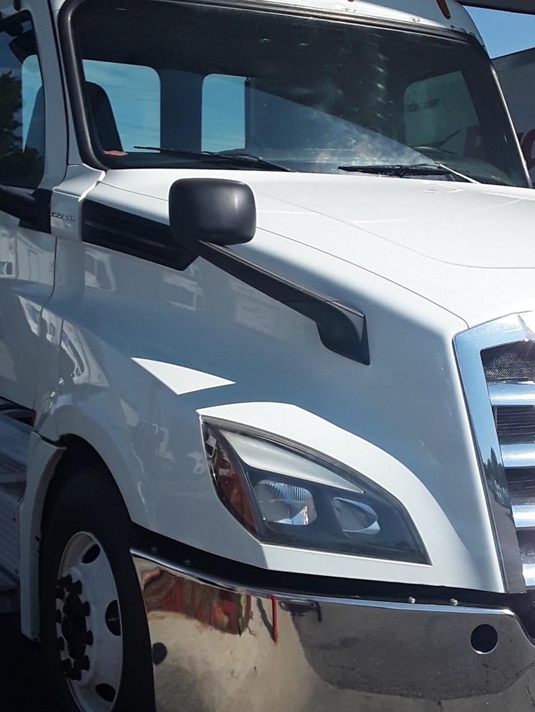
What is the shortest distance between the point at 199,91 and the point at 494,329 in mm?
1977

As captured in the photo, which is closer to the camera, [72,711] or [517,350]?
[517,350]

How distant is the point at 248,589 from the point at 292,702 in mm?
301

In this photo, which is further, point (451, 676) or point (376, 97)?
point (376, 97)

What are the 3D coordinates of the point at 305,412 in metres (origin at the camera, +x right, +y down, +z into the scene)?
(0.10, 0.15, 3.36)

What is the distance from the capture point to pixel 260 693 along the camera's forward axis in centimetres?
315

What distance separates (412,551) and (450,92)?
280cm

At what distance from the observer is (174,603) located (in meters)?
3.33

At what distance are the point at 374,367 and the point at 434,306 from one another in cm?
23

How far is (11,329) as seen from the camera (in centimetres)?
506

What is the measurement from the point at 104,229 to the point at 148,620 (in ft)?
4.72

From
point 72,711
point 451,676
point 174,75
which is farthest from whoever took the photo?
point 174,75

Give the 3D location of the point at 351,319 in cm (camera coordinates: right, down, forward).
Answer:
(23, -10, 344)

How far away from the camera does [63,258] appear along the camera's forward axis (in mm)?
4586

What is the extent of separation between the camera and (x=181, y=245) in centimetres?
388

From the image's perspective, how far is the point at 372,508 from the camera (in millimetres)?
3157

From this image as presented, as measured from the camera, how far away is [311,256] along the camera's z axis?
3.66 metres

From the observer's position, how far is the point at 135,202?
13.6 feet

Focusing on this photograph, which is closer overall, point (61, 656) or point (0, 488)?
point (61, 656)

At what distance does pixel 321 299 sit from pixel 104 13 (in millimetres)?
1894

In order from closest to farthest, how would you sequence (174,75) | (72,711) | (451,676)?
(451,676)
(72,711)
(174,75)

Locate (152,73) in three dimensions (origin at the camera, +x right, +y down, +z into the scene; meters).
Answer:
(-0.44, -1.08, 4.74)

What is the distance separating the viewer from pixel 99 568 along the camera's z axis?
3.85 metres
